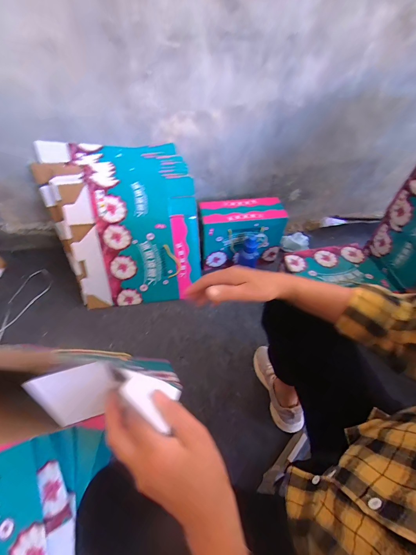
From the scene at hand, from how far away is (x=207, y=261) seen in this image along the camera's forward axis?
3.722 ft

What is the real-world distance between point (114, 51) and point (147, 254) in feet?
1.999

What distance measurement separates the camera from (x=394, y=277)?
94.7 cm

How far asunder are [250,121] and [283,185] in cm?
35.9

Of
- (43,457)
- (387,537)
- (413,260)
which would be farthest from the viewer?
(413,260)

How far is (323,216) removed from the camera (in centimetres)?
136.8

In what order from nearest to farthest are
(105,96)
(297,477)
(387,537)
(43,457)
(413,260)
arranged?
(387,537)
(297,477)
(43,457)
(105,96)
(413,260)

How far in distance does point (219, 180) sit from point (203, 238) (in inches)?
11.12

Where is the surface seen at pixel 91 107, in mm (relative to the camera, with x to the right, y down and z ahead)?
(-362, -531, 788)

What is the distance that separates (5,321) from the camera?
3.282 feet

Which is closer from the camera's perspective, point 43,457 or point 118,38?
point 43,457

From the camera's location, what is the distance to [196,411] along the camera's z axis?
2.510 feet

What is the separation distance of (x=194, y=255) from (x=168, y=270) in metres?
0.119

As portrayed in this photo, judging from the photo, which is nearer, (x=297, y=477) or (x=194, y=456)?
(x=194, y=456)

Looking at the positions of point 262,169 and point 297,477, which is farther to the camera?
point 262,169

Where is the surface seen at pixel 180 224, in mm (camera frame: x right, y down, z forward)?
(-104, -199, 954)

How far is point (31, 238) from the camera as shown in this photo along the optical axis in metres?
1.078

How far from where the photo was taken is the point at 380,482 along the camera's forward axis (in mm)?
259

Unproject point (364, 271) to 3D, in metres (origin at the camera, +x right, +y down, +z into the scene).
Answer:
(0.615, -0.024, 0.994)

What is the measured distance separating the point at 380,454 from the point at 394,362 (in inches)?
5.65

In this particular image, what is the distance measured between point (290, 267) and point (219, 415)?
0.597 metres

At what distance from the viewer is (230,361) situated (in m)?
0.885

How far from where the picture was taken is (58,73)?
0.708 m
